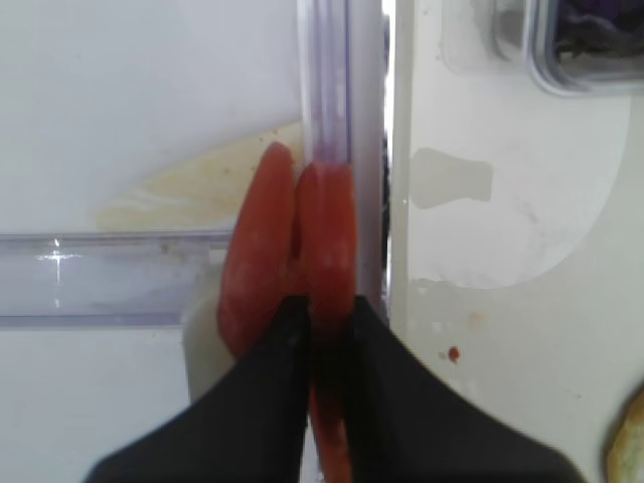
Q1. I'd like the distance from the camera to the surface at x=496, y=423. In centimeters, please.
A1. 6.6 centimeters.

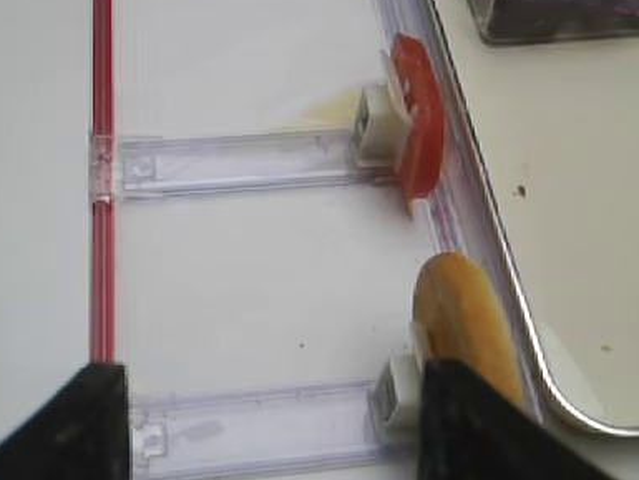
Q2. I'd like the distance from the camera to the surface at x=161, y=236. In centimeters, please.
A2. 38.8 centimeters.

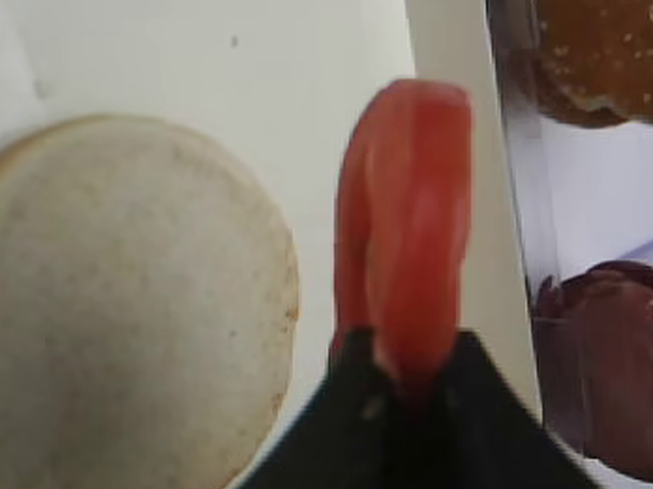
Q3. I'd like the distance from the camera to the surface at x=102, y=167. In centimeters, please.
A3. 19.3 centimeters.

